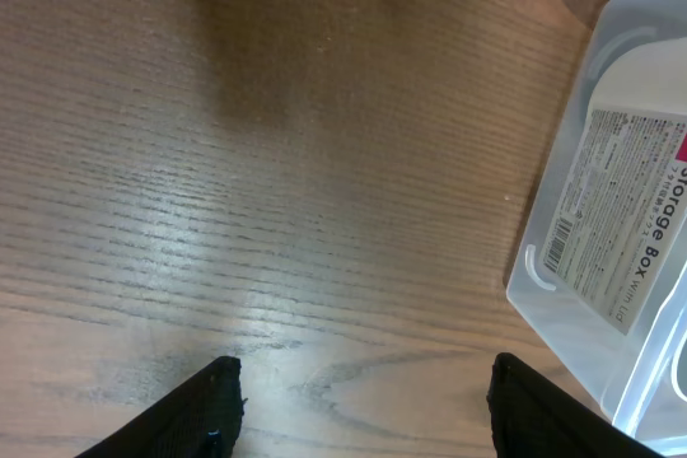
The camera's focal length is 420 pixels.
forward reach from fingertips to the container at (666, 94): 8.2 cm.
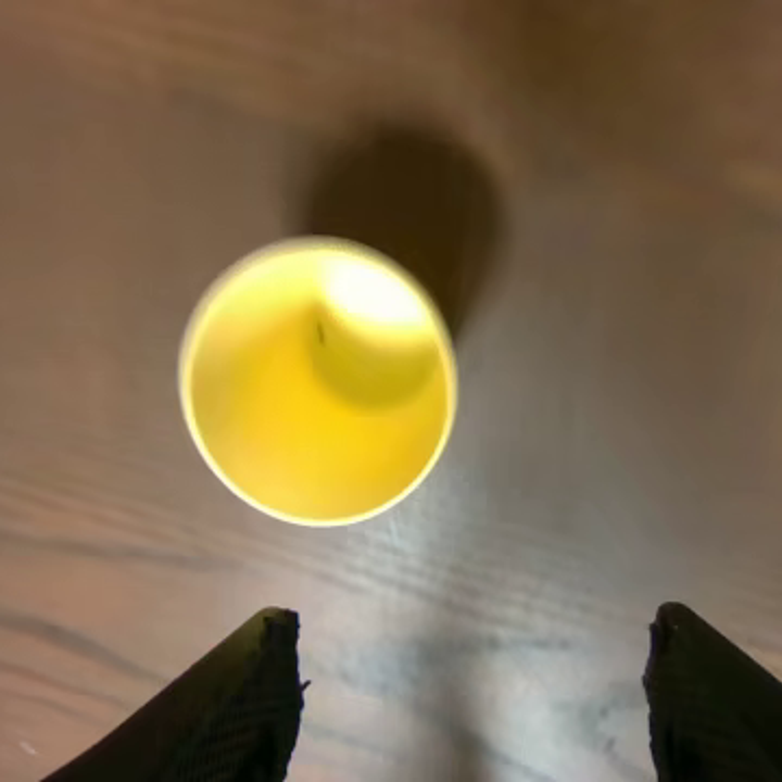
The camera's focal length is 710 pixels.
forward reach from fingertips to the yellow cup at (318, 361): 17.9 cm.
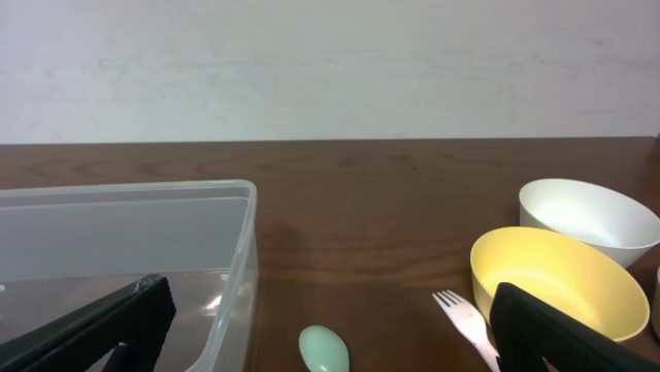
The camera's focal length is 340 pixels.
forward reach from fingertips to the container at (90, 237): 19.5 cm.
